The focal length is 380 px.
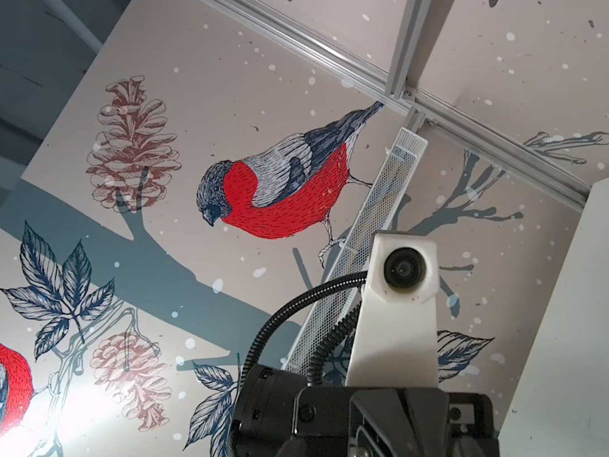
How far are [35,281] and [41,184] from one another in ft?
0.526

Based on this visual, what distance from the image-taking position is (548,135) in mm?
607

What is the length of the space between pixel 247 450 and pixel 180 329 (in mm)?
505

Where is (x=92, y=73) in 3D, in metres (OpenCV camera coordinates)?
(-0.380, -0.269, 0.802)

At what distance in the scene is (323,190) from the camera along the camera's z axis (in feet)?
2.407

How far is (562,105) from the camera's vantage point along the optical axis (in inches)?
21.02

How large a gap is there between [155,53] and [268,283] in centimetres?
46.4

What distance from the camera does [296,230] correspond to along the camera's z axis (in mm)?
727

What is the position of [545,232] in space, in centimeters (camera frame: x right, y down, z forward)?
(48.0, 0.7, 67.6)

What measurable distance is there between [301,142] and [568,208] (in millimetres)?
547

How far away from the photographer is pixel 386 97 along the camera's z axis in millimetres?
732

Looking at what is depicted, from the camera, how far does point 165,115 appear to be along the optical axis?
2.558 ft

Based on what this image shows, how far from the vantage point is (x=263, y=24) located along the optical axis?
2.517 feet

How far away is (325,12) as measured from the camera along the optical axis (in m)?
0.679

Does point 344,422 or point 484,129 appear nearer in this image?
point 344,422

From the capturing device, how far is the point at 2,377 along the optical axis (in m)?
0.731

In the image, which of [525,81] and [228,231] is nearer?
[525,81]

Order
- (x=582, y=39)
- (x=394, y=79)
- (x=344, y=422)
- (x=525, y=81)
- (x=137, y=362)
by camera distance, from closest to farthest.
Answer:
(x=344, y=422), (x=582, y=39), (x=525, y=81), (x=394, y=79), (x=137, y=362)

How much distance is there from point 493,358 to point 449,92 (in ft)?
1.560

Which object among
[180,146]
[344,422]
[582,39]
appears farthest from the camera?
[180,146]

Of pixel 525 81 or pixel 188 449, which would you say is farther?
pixel 188 449

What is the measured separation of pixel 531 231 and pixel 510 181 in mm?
103

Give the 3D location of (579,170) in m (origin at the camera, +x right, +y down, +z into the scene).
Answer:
(0.518, -0.104, 0.629)
